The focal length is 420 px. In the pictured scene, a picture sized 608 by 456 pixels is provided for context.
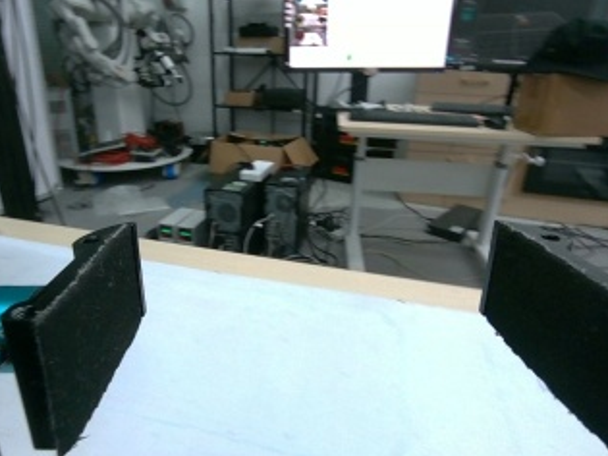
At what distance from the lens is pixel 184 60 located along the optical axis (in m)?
3.09

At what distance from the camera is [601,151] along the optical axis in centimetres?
247.7

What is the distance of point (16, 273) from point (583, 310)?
524 millimetres

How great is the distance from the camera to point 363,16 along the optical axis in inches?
63.49

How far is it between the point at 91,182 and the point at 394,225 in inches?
79.48

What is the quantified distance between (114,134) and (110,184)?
1.246 feet

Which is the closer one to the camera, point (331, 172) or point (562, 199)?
point (562, 199)

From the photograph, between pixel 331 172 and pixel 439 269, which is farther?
pixel 331 172

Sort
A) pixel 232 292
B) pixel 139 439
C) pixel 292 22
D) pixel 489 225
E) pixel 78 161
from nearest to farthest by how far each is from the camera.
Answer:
1. pixel 139 439
2. pixel 232 292
3. pixel 292 22
4. pixel 489 225
5. pixel 78 161

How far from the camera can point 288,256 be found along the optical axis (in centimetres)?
192.0

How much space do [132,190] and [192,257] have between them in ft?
8.02

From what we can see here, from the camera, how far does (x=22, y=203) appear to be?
1.31 metres

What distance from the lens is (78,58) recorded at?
8.146 feet

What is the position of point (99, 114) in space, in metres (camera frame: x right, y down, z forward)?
(-1.461, -0.807, 2.871)

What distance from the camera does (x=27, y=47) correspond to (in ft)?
6.61

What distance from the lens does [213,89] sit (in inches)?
121.68

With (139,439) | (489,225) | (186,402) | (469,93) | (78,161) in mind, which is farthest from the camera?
(78,161)

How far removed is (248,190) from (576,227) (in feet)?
6.71

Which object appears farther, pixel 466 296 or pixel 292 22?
pixel 292 22

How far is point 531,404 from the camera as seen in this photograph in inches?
12.74

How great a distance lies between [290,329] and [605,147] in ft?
8.93

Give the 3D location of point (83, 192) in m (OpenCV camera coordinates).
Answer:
(-1.447, -0.235, 2.639)

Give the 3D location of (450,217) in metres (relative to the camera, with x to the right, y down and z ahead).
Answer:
(0.806, -0.059, 2.402)
